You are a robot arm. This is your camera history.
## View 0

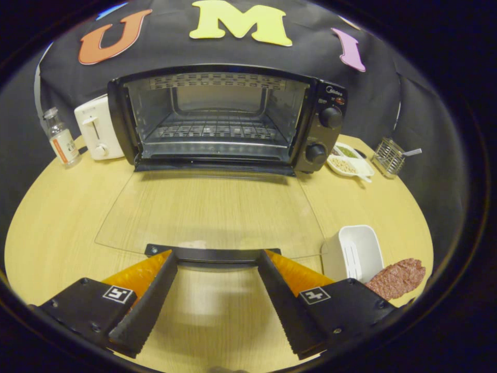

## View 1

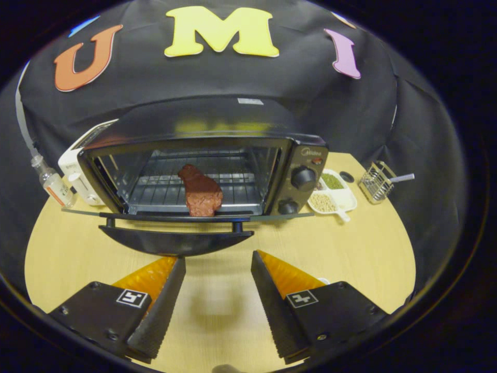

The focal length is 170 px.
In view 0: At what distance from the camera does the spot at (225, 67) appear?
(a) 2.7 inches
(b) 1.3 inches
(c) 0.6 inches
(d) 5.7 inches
(d)
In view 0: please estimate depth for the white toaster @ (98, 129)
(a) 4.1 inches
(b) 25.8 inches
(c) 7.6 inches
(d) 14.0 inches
(c)
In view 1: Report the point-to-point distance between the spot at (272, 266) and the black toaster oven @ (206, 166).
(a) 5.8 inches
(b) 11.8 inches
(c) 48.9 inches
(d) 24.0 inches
(b)
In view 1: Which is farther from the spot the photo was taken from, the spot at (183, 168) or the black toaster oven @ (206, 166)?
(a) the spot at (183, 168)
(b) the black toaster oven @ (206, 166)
(b)
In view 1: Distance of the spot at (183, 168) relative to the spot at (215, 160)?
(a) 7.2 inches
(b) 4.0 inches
(b)
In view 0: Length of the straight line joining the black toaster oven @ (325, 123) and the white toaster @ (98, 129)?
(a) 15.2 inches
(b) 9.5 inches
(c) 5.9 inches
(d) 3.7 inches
(a)
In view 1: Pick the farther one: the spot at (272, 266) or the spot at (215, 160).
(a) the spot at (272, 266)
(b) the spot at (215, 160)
(b)
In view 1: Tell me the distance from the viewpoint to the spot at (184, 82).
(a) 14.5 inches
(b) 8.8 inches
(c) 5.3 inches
(a)
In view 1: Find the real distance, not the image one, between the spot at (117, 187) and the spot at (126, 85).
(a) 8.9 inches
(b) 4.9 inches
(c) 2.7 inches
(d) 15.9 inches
(d)
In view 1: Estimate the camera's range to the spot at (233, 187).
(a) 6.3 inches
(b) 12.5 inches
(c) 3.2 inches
(b)
